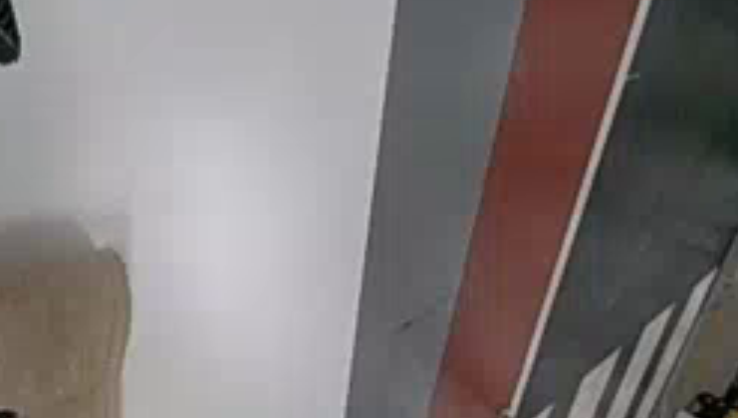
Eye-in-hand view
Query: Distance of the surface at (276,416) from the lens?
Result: Approximately 0.527 metres.
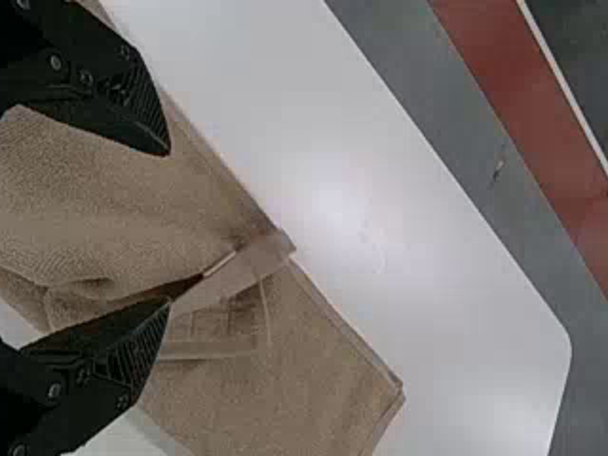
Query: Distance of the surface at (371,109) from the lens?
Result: Approximately 0.463 metres.
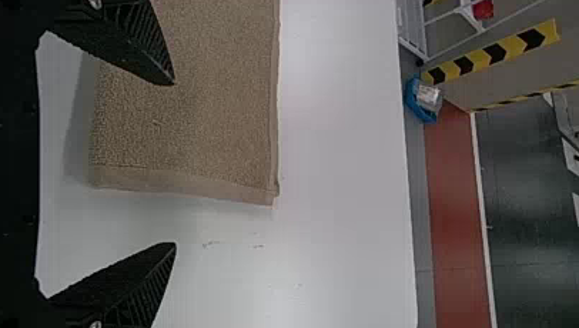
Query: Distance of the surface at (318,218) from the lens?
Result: Approximately 0.352 metres.
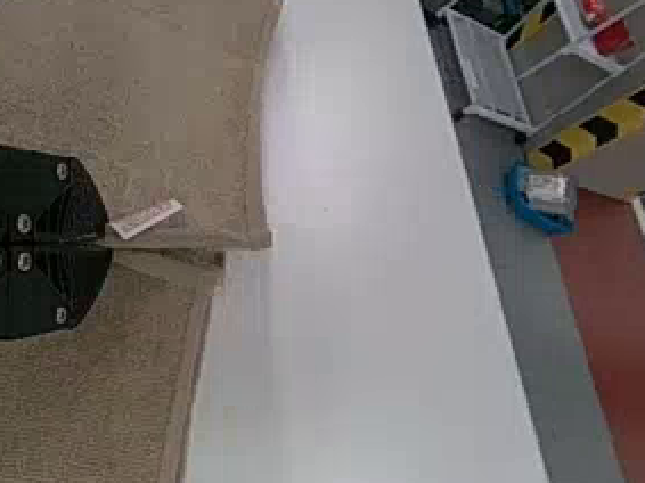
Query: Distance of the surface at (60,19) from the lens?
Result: Approximately 0.303 metres.
